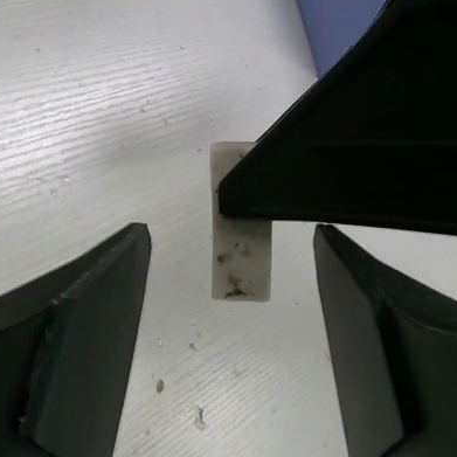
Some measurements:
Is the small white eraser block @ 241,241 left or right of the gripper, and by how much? Right by 0.3 cm.
